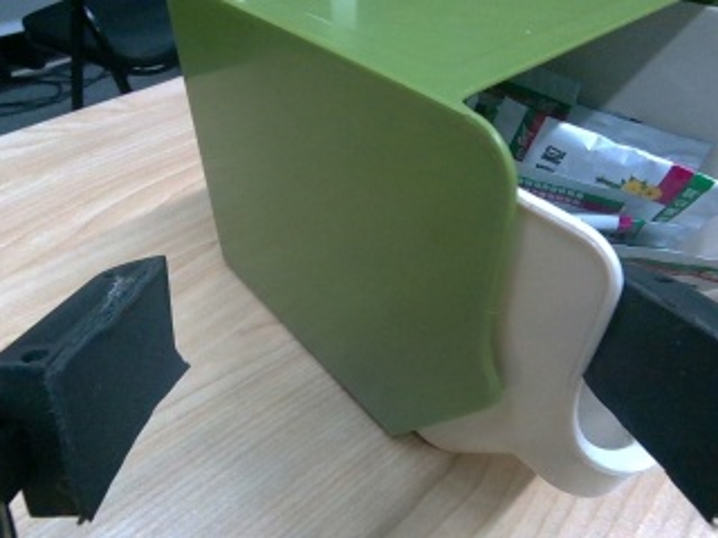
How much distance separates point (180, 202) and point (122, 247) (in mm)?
43

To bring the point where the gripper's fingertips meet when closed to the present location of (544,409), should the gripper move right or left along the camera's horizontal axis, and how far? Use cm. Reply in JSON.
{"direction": "right", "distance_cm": 3.4}

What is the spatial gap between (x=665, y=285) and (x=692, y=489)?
29 mm

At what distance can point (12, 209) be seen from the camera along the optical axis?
259 millimetres

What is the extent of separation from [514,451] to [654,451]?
5.6 cm

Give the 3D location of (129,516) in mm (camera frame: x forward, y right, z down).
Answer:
(155, -76, 81)

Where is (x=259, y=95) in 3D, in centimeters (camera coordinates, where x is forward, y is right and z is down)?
(13.5, -2.8, -4.9)

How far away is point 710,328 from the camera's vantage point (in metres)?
0.066

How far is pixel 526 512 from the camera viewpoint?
16.3cm

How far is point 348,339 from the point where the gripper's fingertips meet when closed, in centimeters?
5.3

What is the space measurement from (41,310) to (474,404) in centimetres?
19.4

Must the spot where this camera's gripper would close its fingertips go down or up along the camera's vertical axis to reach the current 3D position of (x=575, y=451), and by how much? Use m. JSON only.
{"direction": "down", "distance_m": 0.030}

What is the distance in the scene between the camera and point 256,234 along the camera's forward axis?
184 mm

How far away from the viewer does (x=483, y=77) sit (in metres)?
0.095

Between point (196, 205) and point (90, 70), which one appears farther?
point (90, 70)

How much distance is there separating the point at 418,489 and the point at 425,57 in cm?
13.5

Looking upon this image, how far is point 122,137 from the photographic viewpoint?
0.312 m

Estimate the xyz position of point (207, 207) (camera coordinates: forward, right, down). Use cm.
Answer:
(26.5, -8.4, -3.4)

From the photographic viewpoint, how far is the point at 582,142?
15.8 cm

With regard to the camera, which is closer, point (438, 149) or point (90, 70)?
point (438, 149)

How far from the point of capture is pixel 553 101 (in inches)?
7.54

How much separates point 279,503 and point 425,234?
0.357ft

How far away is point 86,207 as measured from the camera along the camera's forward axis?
0.262m

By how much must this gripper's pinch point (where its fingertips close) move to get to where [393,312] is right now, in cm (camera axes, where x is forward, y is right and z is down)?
(1.9, 0.6, 0.4)

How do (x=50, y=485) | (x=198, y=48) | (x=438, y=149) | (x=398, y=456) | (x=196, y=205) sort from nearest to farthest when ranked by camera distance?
(x=50, y=485) → (x=438, y=149) → (x=198, y=48) → (x=398, y=456) → (x=196, y=205)

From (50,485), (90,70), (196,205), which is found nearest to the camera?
(50,485)
